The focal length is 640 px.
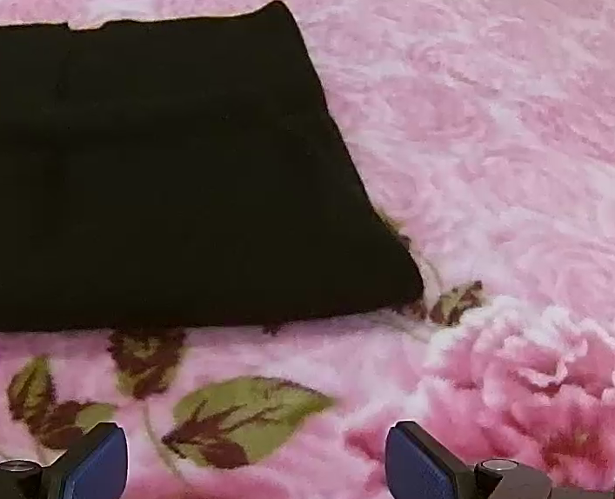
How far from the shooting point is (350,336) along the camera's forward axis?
13.46 inches

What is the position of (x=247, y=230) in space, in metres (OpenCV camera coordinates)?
(-0.035, -0.011, 0.374)

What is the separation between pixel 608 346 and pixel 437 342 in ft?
0.35

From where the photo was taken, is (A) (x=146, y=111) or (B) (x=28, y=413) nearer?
(B) (x=28, y=413)

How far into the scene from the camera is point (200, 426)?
0.29 m

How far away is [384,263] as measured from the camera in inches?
13.93

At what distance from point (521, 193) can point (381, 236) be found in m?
0.16

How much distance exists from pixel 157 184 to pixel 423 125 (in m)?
0.24

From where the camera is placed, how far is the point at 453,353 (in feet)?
1.11

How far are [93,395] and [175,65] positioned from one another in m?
0.36

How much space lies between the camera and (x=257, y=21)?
0.66m

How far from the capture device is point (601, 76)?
0.67 meters

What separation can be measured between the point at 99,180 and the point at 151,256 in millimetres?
85

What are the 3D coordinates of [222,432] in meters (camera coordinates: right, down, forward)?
(-0.039, 0.086, 0.294)

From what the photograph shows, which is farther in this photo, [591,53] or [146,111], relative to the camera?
[591,53]

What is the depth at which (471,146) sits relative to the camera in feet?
1.69

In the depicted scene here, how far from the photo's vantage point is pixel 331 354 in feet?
1.09

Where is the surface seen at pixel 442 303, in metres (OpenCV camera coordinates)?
(0.078, 0.031, 0.365)

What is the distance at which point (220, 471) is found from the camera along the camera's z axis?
0.924 feet

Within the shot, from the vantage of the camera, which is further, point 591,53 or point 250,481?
point 591,53

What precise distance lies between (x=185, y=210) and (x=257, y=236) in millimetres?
49

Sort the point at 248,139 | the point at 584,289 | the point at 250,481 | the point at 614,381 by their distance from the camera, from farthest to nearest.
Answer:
the point at 248,139, the point at 584,289, the point at 614,381, the point at 250,481

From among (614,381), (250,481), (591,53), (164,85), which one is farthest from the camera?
(591,53)
